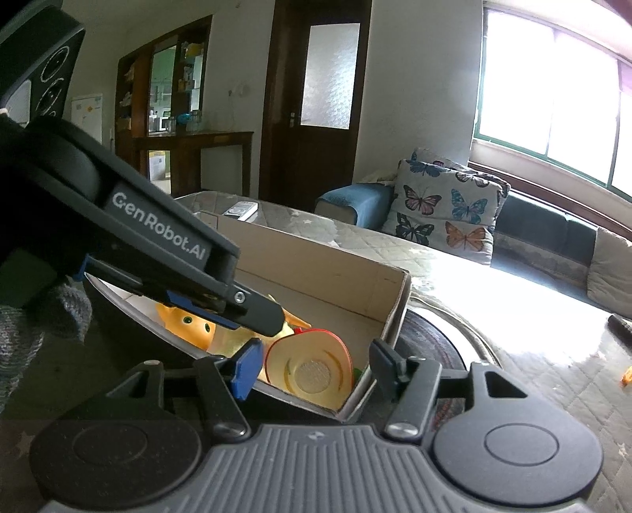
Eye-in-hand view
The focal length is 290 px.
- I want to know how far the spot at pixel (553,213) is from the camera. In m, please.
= 1.26
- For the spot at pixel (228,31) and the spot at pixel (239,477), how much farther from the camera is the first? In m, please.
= 1.96
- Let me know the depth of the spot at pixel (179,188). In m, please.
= 2.70
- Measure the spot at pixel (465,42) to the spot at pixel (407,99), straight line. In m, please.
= 0.65
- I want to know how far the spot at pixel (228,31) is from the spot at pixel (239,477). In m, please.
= 3.19
